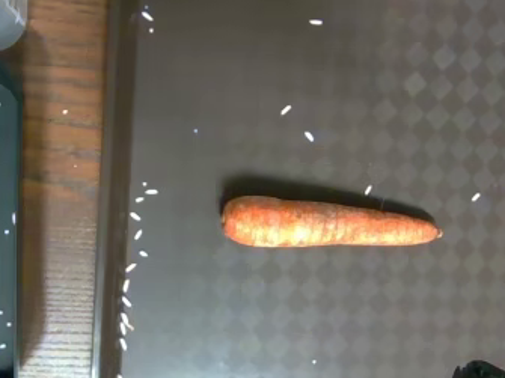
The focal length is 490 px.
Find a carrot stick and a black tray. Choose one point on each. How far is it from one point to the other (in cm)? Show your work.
Carrot stick: at (267, 222), depth ≈ 26.2 cm
Black tray: at (355, 74), depth ≈ 28.2 cm
Gap in the image plane ≈ 10.0 cm
Depth gap = 28.2 - 26.2 = 2.0 cm
Straight-line distance = √(gap in the image plane² + depth gap²) = √(10.0² + 2.0²) = 10.2 cm
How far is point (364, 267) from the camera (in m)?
0.293
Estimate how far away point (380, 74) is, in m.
0.284
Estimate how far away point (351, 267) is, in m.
0.292
